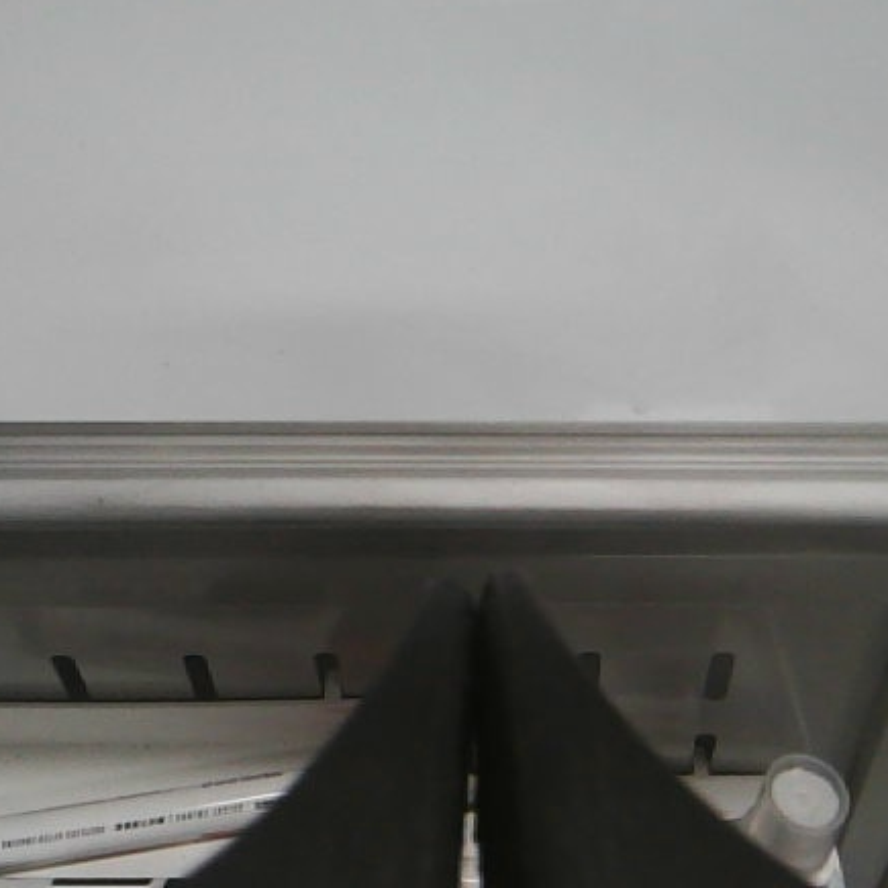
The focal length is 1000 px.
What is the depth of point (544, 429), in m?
0.196
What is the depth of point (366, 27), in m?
0.207
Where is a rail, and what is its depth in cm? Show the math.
Location: (439, 470)
Edges: (442, 433), (442, 515)
Size in the image = 515 - 433 = 82 px
Real size: about 1.6 cm
Depth = focal length * real size / size in the image = 1000 * 1.6 / 82 = 19.5 cm
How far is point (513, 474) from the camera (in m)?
0.195
